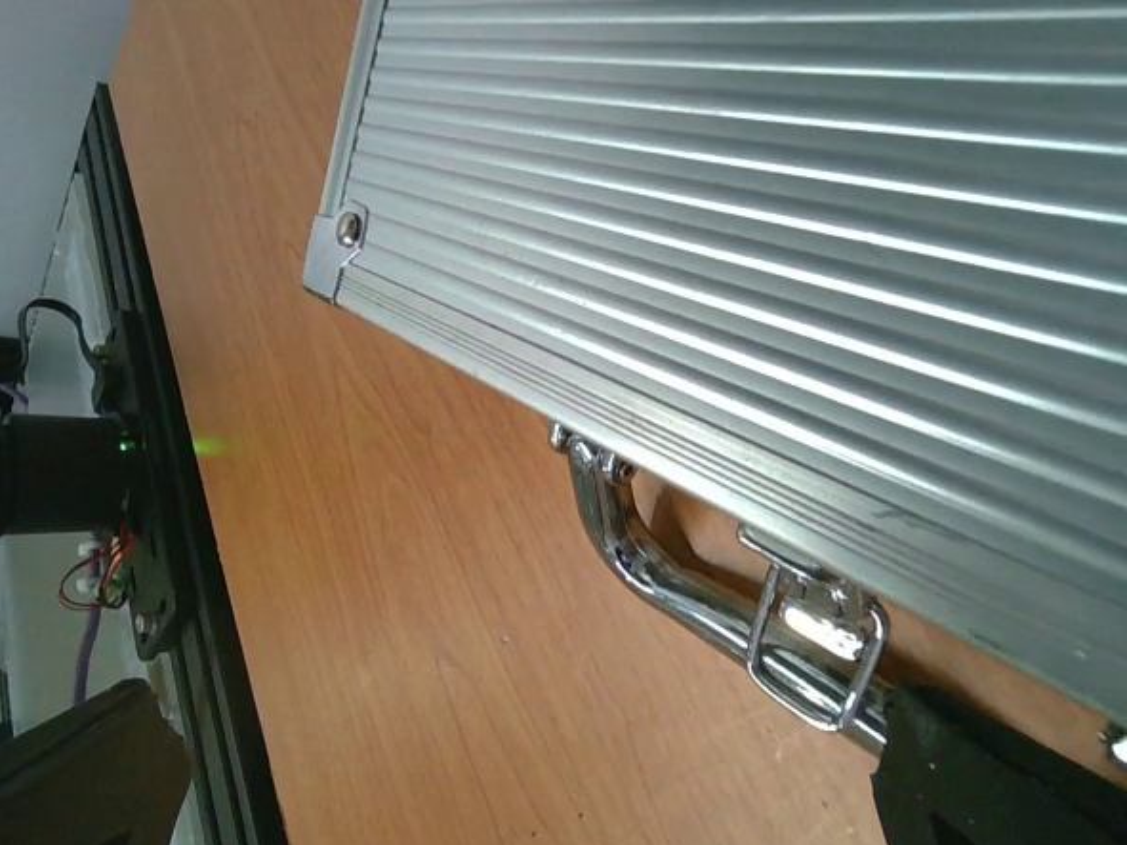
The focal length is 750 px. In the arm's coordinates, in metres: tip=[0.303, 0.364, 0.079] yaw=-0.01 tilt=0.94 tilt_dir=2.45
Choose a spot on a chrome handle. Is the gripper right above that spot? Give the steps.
Chrome handle: pixel (836, 700)
Spot straight below the gripper: (758, 665)
Error right in the picture ≈ 0.013 m
Error up in the picture ≈ -0.004 m
Picture right, in the arm's axes = (cos(yaw), sin(yaw)) = (cos(-0.01), sin(-0.01)) = (1.000, -0.010)
Picture up, in the arm's axes = (-sin(yaw), cos(yaw)) = (0.010, 1.000)
Move = error right * picture right + error up * picture up = 0.013 * (1.000, -0.010) + (-0.004) * (0.010, 1.000) = (0.013, -0.004) m
Goal = tip + move = (0.303, 0.364) + (0.013, -0.004) = (0.316, 0.360) m
Length of the move = sqrt(0.013^2 + (-0.004)^2) = 0.014 m
Lined up (within 0.02 m)? 0.014 < 0.02, so yes
